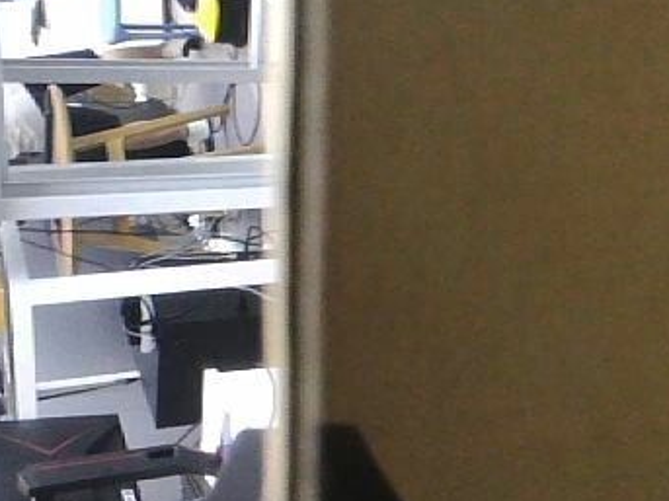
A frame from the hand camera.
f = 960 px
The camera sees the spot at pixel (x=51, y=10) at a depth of 452.2 centimetres.
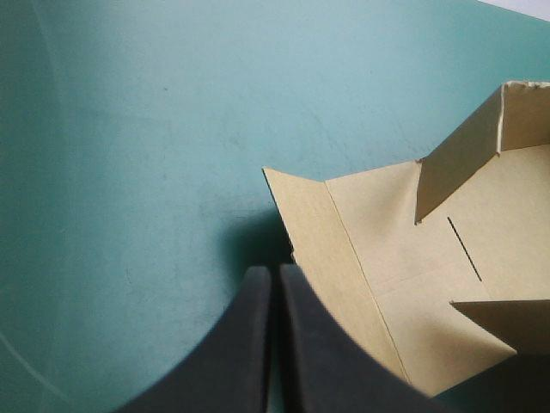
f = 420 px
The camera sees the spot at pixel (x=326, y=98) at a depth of 43.2 centimetres.
